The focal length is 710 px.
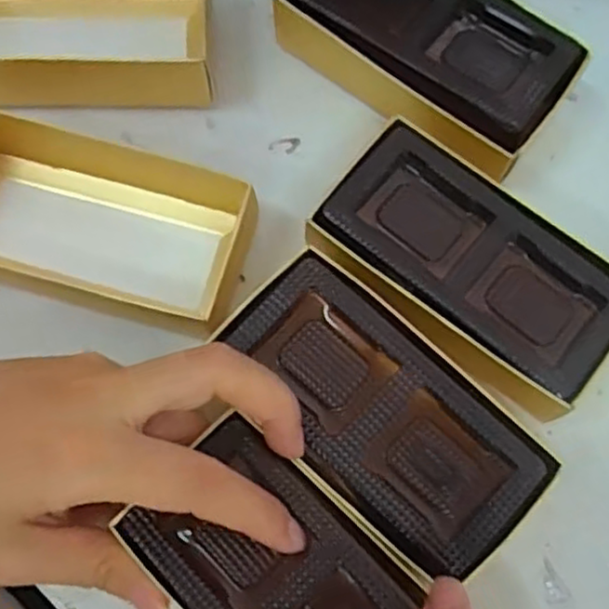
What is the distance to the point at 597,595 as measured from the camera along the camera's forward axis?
0.243 m

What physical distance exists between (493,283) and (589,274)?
0.035m

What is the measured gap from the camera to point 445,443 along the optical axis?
23.3 centimetres

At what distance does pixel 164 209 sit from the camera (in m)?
0.290

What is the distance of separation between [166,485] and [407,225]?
0.415ft

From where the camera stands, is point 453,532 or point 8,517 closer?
point 8,517

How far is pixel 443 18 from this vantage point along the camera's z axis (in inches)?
11.05

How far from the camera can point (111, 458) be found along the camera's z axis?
197 mm

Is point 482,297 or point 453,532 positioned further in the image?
point 482,297

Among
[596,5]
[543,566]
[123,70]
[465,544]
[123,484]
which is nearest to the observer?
[123,484]

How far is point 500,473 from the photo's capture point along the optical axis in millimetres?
227

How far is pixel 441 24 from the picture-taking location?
0.280m

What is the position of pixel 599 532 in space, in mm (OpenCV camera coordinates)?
(109, 84, 251)

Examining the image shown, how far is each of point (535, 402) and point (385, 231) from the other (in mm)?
81

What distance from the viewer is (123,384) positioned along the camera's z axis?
0.208 metres

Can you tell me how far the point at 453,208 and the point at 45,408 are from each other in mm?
154

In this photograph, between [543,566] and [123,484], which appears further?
[543,566]

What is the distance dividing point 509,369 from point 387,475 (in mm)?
56

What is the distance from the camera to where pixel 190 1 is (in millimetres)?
317

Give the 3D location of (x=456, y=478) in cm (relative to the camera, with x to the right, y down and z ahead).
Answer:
(5.0, 5.8, 22.9)

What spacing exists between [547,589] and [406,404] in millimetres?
86

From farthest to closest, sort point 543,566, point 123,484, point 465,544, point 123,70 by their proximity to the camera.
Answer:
point 123,70
point 543,566
point 465,544
point 123,484

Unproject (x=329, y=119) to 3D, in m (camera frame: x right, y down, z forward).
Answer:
(0.011, -0.077, 0.305)
